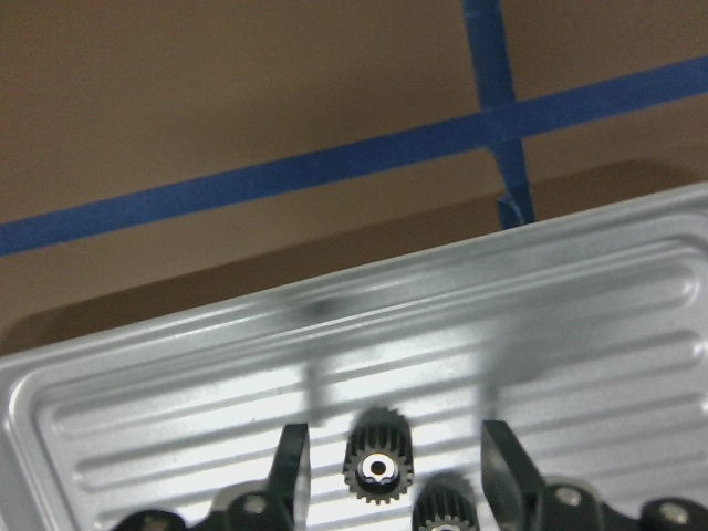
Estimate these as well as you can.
Tell me how far it is between the spot at pixel (95,312) and the spot at pixel (142,285). Report lengths in cm. A rough figure will do.
2 centimeters
Depth of the spot at pixel (439,47) from the viewer?
A: 14 centimeters
B: 10 centimeters
A
What's the distance to the spot at pixel (226,141) from the camera position?
A: 23 centimeters
B: 15 centimeters
C: 33 centimeters
B
